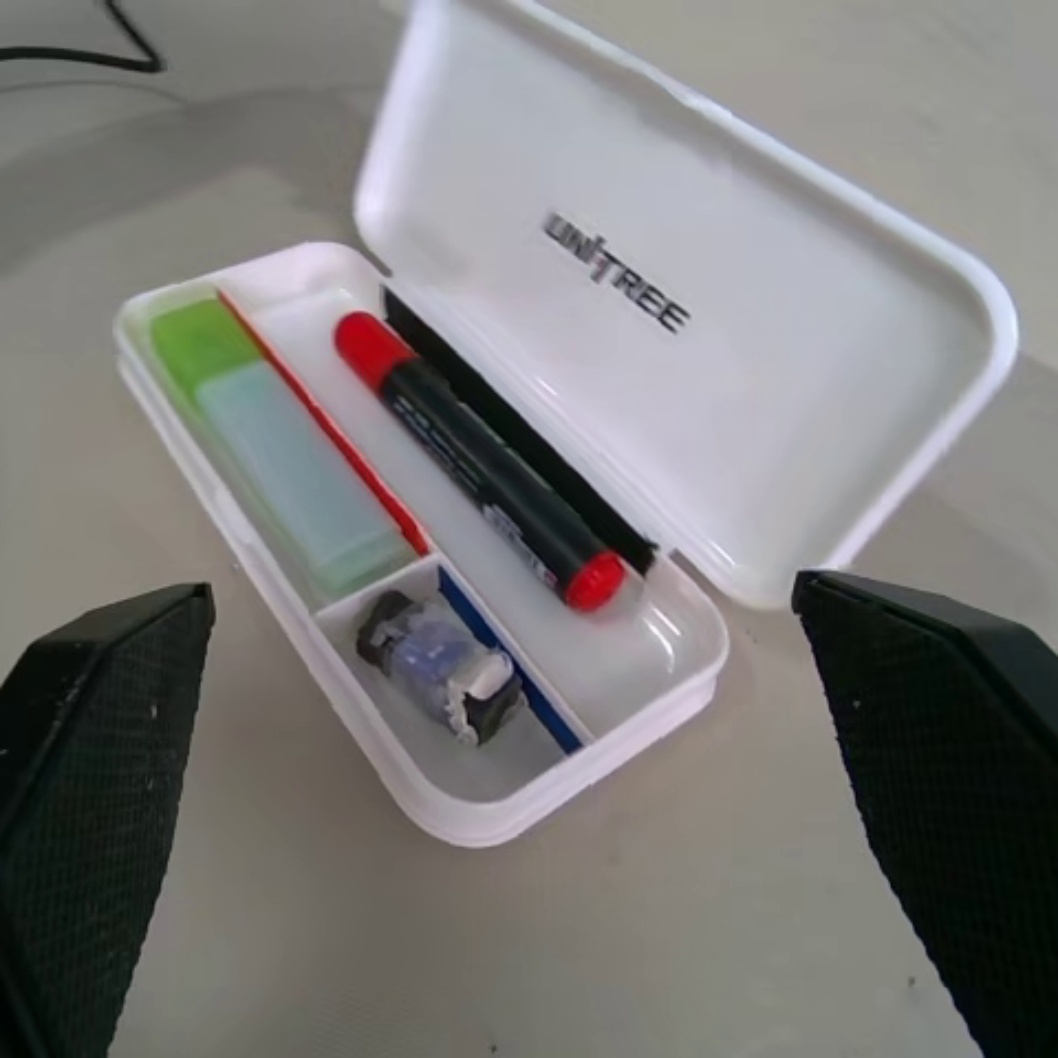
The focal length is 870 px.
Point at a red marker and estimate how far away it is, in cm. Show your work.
Location: (530, 516)
Edge pixels: (455, 479), (496, 439)
Size in the image = sqrt((496 - 455)^2 + (479 - 439)^2) = 57 px
Actual size ≈ 1.6 cm
Depth = focal length * actual size / size in the image = 870 * 1.6 / 57 = 24.4 cm
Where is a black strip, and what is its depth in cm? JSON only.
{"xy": [613, 530], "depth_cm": 22.5}
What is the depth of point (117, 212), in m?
0.336
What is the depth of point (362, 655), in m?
0.211
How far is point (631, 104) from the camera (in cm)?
21.6
